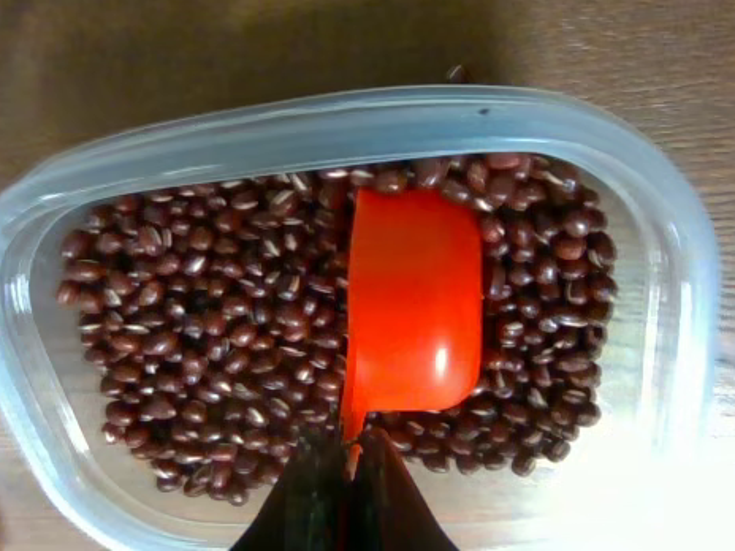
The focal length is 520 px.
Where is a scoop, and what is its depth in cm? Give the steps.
Position in the image: (414, 250)
Edges: (410, 409), (420, 190)
Size in pixels = sqrt((420 - 410)**2 + (409 - 190)**2) = 219 px
True size ~ 4.7 cm
Depth = focal length * true size / size in pixels = 520 * 4.7 / 219 = 11.2 cm
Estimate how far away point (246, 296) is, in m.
0.133
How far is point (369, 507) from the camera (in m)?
0.065
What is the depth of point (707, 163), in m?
0.155
